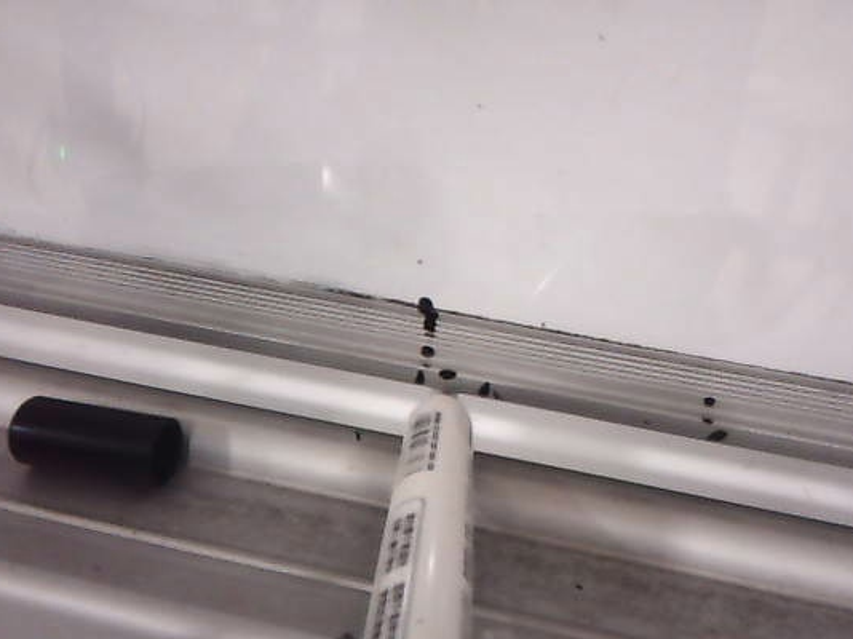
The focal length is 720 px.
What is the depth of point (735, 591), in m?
0.148
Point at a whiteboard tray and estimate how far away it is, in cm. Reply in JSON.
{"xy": [754, 494], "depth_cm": 16.1}
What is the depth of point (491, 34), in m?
0.134
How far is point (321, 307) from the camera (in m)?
0.166
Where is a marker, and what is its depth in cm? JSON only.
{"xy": [414, 593], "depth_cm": 10.4}
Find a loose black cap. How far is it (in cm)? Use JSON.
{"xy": [96, 440], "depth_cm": 15.5}
